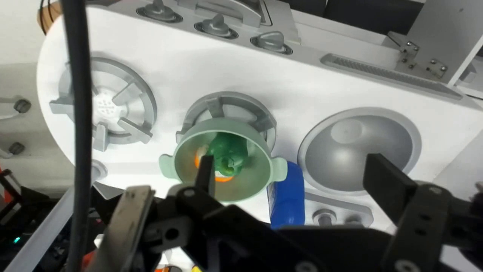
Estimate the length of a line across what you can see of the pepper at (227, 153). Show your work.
Real size ≈ 4.4 cm
Opposite edges: (208, 146), (245, 161)
Size in the image = √((245 − 208)² + (161 − 146)²) = 40 px
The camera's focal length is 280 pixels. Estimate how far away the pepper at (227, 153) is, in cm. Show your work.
Depth = focal length × real size ÷ size in the image = 280 × 4.4 ÷ 40 = 30.8 cm
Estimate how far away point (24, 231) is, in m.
1.810
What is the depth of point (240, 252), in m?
0.081
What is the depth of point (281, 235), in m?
0.081
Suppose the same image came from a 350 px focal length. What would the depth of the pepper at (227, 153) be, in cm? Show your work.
Depth = focal length × real size ÷ size in the image = 350 × 4.4 ÷ 40 = 38.5 cm
